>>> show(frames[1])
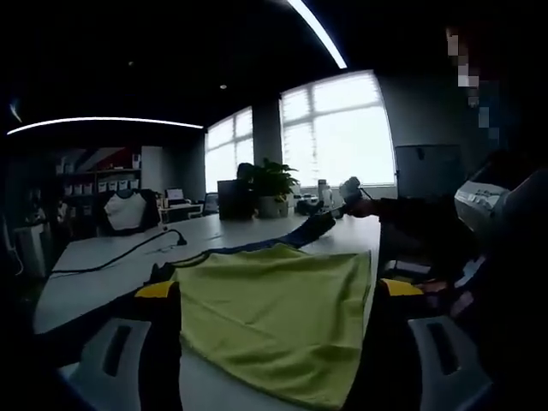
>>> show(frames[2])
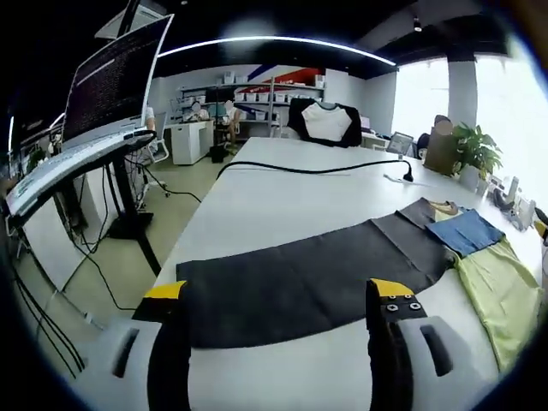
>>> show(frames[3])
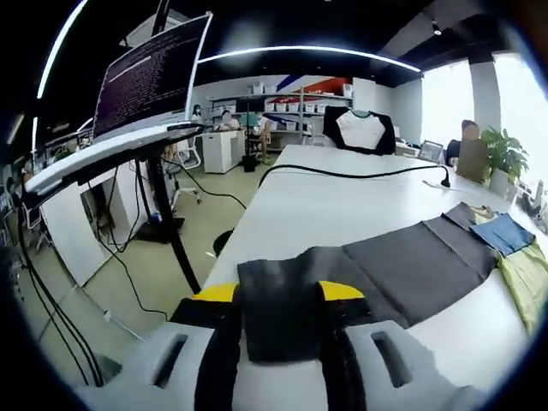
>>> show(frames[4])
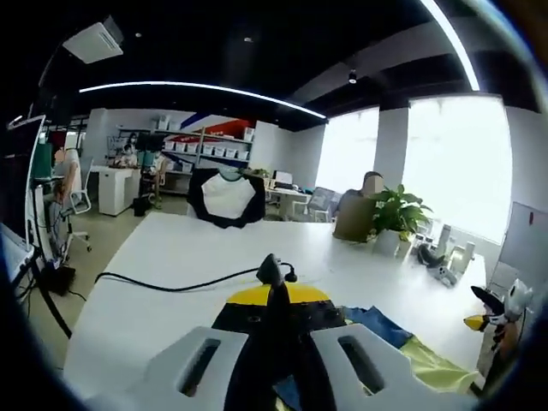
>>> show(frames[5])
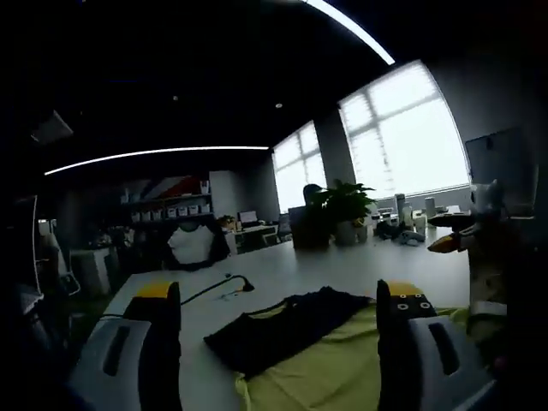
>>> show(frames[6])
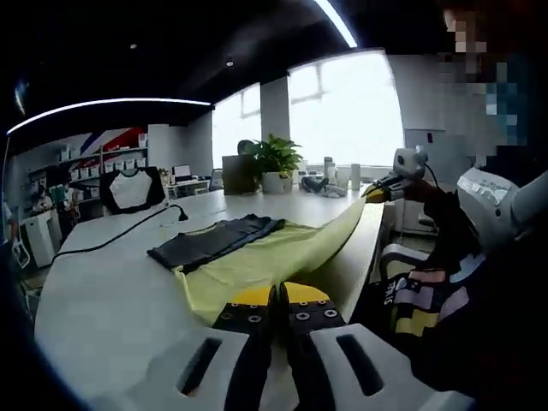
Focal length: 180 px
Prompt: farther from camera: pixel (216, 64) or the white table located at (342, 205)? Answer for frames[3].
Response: pixel (216, 64)

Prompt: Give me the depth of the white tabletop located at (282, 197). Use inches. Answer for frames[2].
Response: 11.4 inches

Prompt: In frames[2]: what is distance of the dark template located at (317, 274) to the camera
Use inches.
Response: 6.0 inches

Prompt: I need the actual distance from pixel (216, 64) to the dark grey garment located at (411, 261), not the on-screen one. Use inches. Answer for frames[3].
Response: 220.8 inches

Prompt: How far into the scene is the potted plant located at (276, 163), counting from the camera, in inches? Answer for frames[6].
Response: 41.8 inches

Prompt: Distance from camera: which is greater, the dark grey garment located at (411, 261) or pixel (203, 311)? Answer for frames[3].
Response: the dark grey garment located at (411, 261)

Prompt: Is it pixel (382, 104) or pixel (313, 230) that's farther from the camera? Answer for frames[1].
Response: pixel (382, 104)

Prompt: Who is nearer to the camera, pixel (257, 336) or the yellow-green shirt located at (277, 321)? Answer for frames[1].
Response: pixel (257, 336)

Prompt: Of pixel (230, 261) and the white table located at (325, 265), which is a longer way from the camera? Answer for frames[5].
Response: pixel (230, 261)

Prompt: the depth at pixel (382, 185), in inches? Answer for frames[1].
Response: 82.7 inches

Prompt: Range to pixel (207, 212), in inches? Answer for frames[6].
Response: 26.8 inches

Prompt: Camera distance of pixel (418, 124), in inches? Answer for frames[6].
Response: 62.4 inches

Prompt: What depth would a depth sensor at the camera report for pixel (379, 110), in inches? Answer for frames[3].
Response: 161.4 inches

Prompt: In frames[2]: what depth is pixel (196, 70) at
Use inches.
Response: 152.3 inches

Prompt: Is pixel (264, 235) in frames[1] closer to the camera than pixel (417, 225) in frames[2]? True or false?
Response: false

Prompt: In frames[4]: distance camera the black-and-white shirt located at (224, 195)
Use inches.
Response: 39.9 inches

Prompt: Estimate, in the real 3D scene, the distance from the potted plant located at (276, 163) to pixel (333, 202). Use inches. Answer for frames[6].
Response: 18.1 inches

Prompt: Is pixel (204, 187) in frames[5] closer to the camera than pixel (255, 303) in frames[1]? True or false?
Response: false

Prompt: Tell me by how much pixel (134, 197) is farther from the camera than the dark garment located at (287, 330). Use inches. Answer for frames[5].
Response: 140.0 inches

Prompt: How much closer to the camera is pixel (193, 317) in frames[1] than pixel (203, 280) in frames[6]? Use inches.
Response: 2.0 inches

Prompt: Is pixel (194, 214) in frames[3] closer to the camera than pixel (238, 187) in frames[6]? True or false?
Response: false

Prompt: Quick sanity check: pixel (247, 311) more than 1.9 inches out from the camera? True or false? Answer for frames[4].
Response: true

